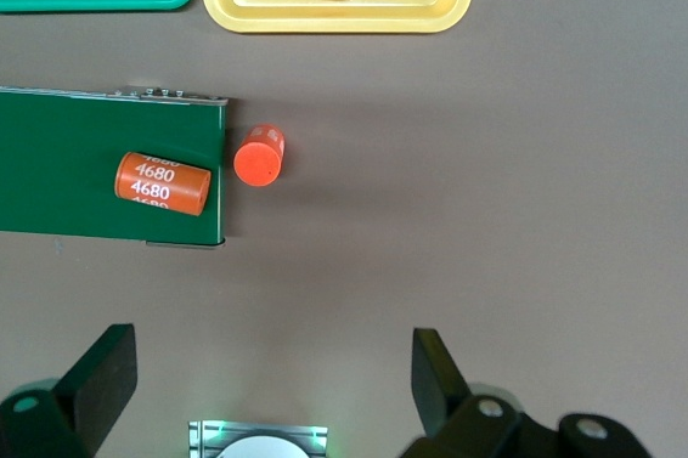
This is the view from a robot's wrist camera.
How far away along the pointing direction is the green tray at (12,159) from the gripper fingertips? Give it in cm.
31.3 cm along the approach axis.
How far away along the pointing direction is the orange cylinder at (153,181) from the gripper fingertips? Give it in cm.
29.4 cm along the approach axis.
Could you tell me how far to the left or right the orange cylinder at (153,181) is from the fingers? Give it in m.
Close to 0.136 m left.
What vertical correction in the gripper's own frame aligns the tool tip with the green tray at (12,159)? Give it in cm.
Go 3.3 cm up.
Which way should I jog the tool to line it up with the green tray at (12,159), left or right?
Left for the green tray at (12,159).
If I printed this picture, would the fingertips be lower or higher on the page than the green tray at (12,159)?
The fingertips are lower in the picture.
